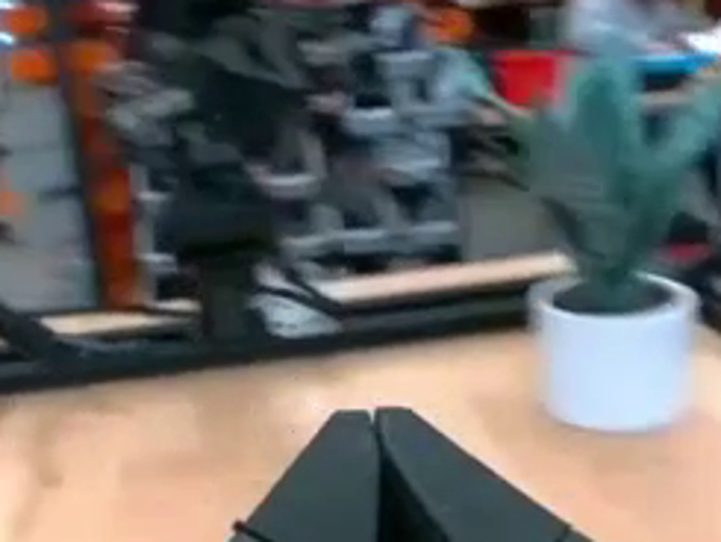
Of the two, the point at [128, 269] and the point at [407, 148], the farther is the point at [128, 269].
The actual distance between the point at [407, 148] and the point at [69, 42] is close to 36.6 in.
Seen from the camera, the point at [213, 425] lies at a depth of 25.6 in.
